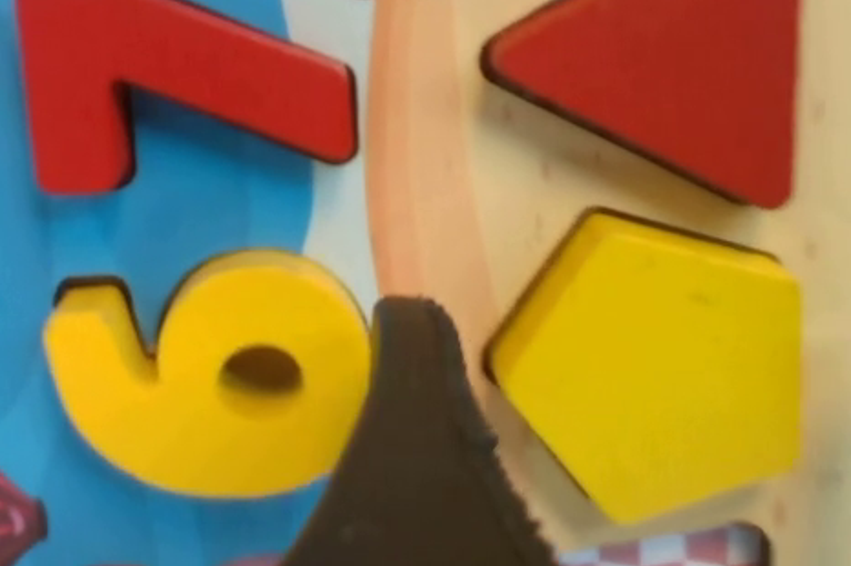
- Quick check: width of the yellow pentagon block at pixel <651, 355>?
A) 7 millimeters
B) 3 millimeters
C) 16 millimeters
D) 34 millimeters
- D
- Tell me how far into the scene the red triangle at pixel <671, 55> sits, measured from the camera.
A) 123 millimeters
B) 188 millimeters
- A
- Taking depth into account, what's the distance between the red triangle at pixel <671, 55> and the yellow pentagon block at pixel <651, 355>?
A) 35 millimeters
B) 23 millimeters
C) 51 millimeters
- A
